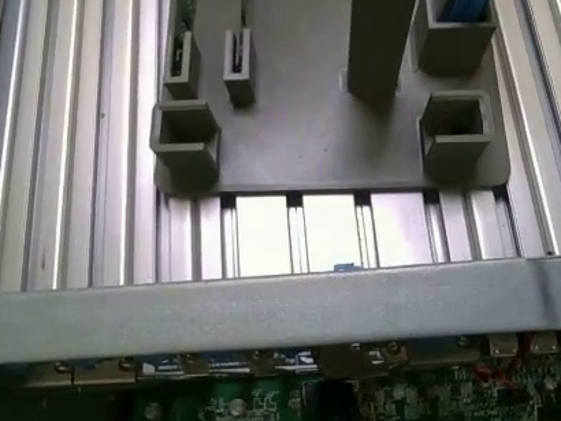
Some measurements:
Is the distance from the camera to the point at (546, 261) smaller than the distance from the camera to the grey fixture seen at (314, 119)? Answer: yep
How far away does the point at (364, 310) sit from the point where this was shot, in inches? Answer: Somewhere near 4.9 inches.
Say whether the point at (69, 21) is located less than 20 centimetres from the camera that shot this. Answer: nope
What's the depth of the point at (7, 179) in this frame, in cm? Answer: It's about 33.8 centimetres away.
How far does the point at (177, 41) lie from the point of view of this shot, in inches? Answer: 12.8 inches or so.
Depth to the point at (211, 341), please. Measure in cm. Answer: Somewhere near 12.5 centimetres.
